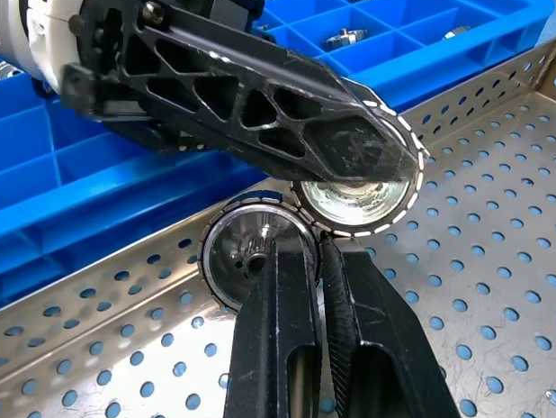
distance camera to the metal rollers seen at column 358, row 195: 4.1 inches
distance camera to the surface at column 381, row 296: 2.7 inches
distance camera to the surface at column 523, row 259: 6.9 inches
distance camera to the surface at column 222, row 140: 3.6 inches
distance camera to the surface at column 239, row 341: 2.5 inches
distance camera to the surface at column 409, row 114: 7.5 inches
